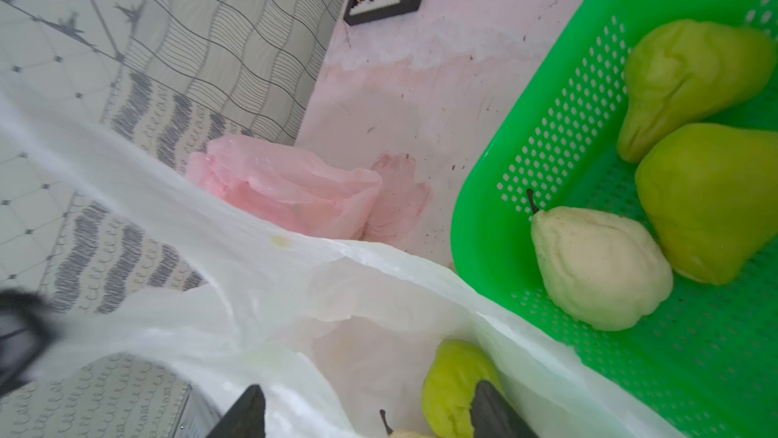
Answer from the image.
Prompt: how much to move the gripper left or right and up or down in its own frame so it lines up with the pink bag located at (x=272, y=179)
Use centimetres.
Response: left 9.6cm, down 2.2cm

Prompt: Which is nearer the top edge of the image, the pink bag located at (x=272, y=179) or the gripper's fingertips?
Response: the pink bag located at (x=272, y=179)

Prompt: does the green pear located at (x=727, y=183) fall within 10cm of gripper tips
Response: no

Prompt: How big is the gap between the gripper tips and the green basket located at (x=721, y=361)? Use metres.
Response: approx. 0.250m

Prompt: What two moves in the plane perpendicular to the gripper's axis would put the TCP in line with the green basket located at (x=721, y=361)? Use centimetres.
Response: right 22.3cm, down 7.6cm

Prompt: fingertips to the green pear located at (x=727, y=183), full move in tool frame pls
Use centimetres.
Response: right 19.1cm, up 2.9cm, forward 9.7cm

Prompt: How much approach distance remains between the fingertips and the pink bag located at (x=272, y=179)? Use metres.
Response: approx. 0.242m

